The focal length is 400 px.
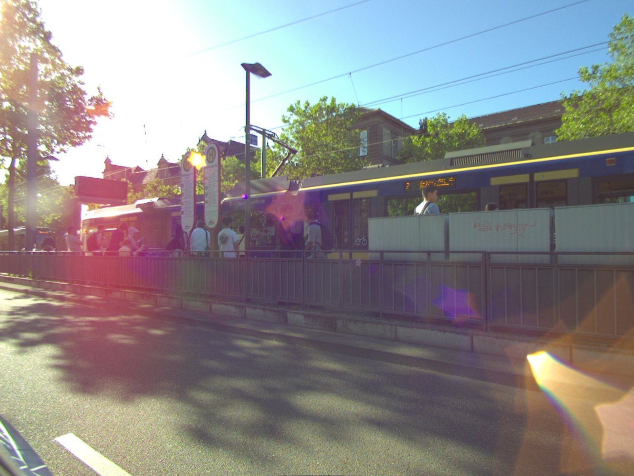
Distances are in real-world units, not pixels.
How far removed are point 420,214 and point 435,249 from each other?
1.10 meters

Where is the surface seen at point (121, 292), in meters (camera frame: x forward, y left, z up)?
(9.87, 4.86, -1.31)

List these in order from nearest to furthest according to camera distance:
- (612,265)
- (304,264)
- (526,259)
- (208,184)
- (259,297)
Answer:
(612,265), (526,259), (304,264), (259,297), (208,184)

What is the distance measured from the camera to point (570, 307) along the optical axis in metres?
4.13

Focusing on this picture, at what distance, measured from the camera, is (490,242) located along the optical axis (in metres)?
4.77

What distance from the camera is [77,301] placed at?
33.8 ft

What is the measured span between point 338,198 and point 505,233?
20.2 feet

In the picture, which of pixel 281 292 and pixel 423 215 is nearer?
pixel 423 215

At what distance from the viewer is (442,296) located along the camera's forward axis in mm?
4997

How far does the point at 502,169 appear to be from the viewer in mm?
8024

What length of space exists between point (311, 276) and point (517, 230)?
9.95 ft

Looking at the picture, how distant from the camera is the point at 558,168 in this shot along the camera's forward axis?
7.42 metres

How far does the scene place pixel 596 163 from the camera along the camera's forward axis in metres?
7.08

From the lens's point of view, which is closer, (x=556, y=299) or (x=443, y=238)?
(x=556, y=299)

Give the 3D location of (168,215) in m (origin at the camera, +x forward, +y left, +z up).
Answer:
(15.58, 5.83, 0.84)

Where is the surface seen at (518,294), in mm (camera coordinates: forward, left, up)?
(4487, -2303, -622)

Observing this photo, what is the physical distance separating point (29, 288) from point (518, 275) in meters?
15.7

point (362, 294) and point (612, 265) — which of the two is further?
point (362, 294)

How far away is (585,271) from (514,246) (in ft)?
2.44

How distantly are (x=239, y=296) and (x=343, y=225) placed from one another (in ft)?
19.9

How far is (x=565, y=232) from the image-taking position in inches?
169

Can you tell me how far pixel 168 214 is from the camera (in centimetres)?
1561

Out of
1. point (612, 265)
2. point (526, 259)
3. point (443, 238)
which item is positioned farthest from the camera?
point (443, 238)
